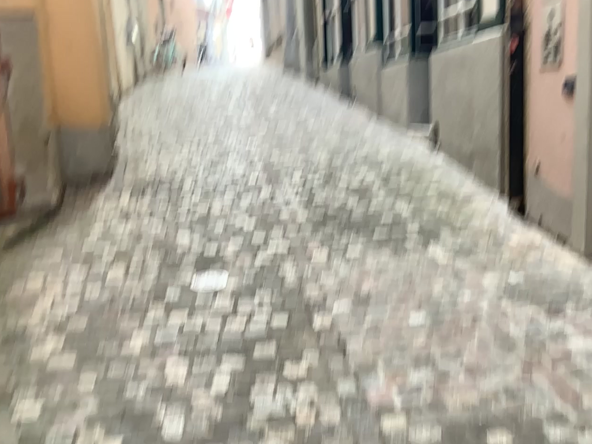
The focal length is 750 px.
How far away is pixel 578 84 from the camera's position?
13.3ft

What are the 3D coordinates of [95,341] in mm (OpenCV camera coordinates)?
(-864, 516, 3258)

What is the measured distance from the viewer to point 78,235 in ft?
16.2

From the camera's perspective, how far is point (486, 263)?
13.6 feet

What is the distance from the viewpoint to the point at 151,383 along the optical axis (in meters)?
2.86

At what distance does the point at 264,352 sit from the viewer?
3141mm

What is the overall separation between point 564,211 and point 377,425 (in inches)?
92.4

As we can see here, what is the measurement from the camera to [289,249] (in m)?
4.50

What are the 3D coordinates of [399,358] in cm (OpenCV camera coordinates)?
(42, 56, 303)

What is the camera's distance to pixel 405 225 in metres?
4.94

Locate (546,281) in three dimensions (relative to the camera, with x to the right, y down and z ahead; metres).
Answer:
(1.30, 0.31, 3.85)

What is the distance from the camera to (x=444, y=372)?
2.88 meters

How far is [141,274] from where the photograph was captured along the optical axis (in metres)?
4.13
